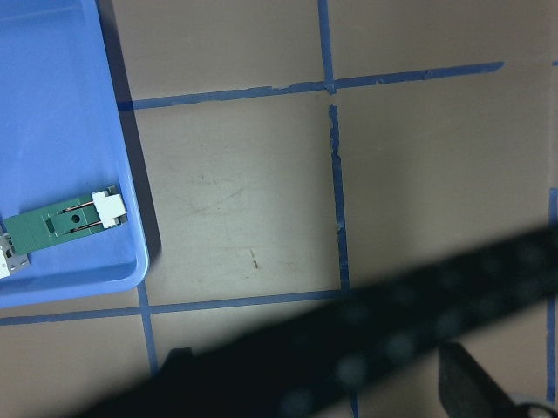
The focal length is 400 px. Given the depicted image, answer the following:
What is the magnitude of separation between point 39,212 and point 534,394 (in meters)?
0.616

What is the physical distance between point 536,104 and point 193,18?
37.8 centimetres

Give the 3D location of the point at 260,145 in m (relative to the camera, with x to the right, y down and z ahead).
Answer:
(-0.023, -0.072, 0.449)

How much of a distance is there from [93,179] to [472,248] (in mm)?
438

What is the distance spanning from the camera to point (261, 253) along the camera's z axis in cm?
47.1

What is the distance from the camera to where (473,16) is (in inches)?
16.54

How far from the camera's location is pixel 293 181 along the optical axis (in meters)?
0.455

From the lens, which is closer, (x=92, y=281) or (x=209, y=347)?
(x=92, y=281)

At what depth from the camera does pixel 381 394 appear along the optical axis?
49.8cm

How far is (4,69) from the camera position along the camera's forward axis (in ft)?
1.436

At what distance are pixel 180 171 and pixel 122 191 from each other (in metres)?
0.065

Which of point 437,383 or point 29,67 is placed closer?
point 29,67

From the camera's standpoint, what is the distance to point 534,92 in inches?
17.04

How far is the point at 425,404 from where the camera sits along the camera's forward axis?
0.500 meters

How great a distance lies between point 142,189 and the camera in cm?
45.9

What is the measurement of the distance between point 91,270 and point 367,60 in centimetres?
39.3

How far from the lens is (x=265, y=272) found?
0.475 m

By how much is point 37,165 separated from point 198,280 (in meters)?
0.223

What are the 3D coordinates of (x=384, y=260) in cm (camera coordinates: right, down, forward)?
(11.9, 5.8, 46.9)

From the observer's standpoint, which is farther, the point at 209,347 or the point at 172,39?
the point at 209,347

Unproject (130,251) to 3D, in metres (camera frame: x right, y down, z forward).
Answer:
(-0.176, 0.047, 0.471)
